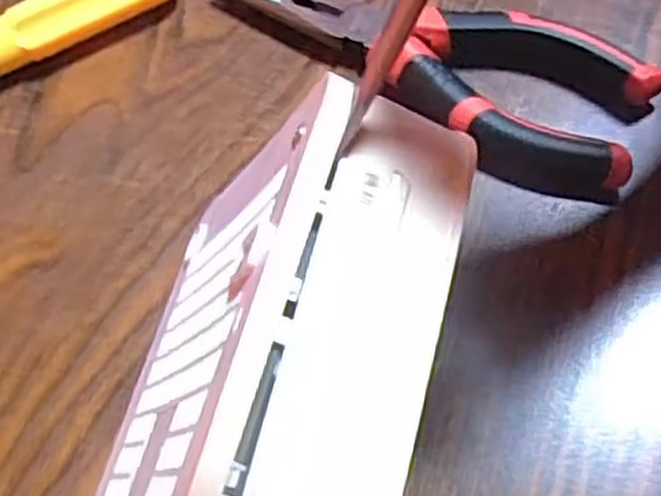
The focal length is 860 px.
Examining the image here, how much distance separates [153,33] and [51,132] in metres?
0.051

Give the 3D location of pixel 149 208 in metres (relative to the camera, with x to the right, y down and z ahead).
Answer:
(-0.059, -0.013, 0.295)

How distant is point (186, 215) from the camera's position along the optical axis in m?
0.292

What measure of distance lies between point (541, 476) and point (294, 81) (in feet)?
0.521

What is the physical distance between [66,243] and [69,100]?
5.5 cm

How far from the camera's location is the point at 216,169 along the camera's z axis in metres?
0.298

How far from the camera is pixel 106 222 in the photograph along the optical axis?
0.295 meters

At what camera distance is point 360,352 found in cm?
16.2

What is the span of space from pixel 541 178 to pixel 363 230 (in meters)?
0.130

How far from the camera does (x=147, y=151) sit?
30.3cm

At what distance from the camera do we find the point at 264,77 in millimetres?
311

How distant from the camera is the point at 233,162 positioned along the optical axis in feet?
0.978

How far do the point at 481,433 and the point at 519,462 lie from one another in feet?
0.046

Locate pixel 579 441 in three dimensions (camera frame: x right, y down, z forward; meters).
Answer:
(0.075, 0.058, 0.250)

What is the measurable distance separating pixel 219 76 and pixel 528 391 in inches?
6.10

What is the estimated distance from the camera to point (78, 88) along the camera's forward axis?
1.039 feet

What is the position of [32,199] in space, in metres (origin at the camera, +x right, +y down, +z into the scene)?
(-0.098, -0.016, 0.301)

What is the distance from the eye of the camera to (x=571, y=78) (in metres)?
0.291
